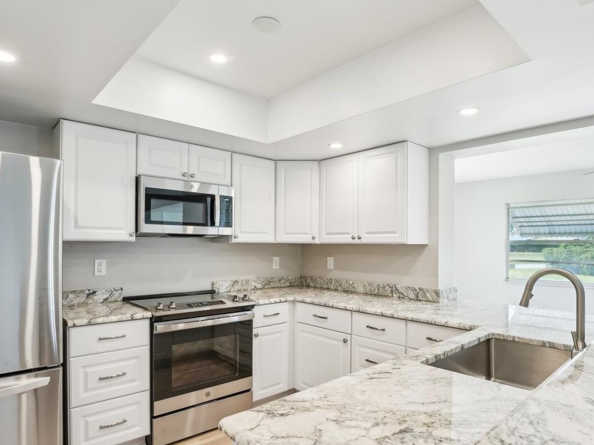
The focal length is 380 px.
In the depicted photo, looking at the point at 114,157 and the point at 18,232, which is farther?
the point at 114,157

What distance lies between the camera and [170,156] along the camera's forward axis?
2.87 meters

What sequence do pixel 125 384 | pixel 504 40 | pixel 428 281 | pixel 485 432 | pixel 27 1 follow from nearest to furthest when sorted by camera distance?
pixel 485 432 → pixel 27 1 → pixel 504 40 → pixel 125 384 → pixel 428 281

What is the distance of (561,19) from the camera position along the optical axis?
135 centimetres

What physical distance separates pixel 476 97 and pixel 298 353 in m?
2.28

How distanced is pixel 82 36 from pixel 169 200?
136 centimetres

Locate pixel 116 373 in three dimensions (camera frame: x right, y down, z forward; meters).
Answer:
(-1.08, 0.92, 2.29)

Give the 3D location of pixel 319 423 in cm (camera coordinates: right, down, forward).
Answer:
(6, 48, 87)

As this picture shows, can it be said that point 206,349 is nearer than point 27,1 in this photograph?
No

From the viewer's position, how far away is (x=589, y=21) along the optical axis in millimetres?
1345

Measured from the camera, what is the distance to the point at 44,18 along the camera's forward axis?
1.46 metres

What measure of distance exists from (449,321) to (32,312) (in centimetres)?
222

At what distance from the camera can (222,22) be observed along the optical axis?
197 centimetres

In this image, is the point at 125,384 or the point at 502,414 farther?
the point at 125,384

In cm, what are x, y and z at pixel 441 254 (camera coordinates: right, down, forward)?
(116, 26, 299)

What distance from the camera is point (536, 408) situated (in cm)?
68

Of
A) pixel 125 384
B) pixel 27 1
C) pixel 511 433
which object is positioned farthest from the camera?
pixel 125 384

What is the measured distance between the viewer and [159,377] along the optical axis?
7.94 ft

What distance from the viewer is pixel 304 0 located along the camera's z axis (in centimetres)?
178

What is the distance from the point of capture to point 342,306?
9.25ft

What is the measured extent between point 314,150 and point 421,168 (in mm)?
876

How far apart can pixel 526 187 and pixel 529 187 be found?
0.04 m

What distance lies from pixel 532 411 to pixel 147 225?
2519 millimetres
